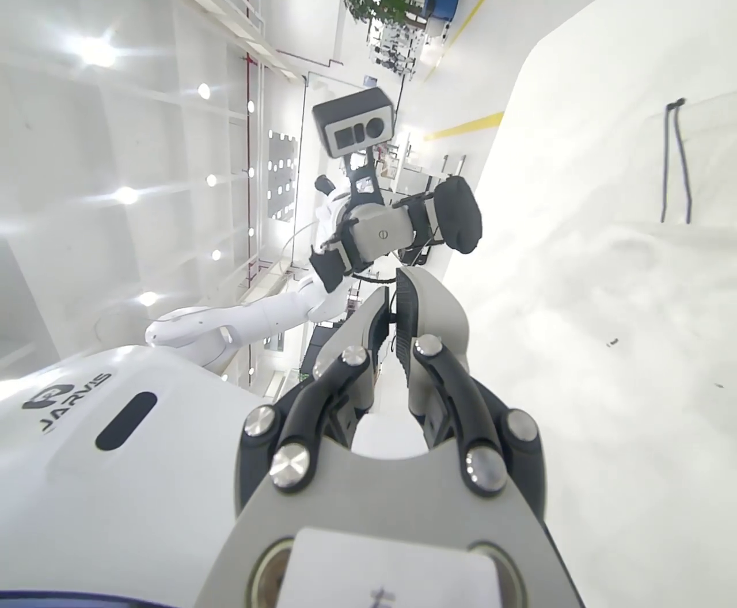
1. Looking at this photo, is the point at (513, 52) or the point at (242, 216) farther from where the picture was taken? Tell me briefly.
I'd go with the point at (242, 216).
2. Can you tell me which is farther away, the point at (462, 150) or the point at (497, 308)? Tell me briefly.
The point at (462, 150) is further.
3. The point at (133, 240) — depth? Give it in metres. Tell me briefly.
I'd estimate 3.96 m.
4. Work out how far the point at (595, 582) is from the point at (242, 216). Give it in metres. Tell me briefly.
Roughly 7.58 m in a straight line.
